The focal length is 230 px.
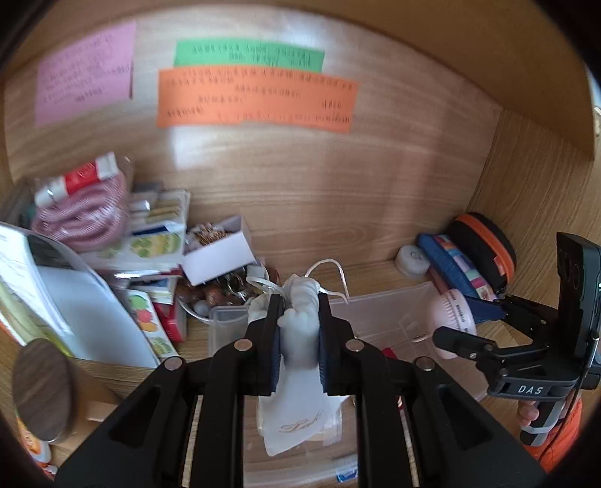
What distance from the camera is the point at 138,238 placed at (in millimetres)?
158

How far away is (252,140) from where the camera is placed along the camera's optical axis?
221 millimetres

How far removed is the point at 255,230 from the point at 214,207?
62 millimetres

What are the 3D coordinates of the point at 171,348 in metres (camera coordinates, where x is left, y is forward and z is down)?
(0.139, 0.202, 0.114)

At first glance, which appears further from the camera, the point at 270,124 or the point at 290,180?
the point at 290,180

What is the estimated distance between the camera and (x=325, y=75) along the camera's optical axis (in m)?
0.192

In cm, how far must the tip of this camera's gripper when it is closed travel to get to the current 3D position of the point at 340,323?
4.2

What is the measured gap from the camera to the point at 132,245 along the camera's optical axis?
0.496ft

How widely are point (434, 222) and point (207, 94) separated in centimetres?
41.7

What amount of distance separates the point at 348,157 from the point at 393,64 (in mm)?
135

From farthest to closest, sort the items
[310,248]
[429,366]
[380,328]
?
[310,248] > [380,328] > [429,366]

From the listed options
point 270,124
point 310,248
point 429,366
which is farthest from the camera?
point 310,248

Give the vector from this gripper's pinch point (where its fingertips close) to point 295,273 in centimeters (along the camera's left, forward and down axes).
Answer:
(0.7, 22.3, 1.1)

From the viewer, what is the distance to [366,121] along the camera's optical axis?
0.239 metres

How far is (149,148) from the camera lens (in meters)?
0.187

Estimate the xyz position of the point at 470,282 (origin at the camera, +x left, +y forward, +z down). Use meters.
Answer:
(-0.269, 0.289, 0.062)

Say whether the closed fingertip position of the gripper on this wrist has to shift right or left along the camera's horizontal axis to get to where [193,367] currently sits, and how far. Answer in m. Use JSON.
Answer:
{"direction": "left", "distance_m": 0.039}

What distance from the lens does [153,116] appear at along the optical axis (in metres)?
0.168

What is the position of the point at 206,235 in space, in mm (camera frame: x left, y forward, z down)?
(101, 232, -8)

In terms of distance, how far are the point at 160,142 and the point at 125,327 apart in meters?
0.184

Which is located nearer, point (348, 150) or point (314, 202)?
point (348, 150)

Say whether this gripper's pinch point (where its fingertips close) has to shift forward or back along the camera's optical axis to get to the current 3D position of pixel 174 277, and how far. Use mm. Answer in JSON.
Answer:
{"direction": "forward", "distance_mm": 43}

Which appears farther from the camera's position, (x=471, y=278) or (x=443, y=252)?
(x=443, y=252)

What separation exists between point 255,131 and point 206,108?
5.8 cm

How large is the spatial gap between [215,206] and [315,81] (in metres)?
0.178

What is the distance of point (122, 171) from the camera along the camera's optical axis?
0.501 feet

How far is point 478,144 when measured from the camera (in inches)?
11.68
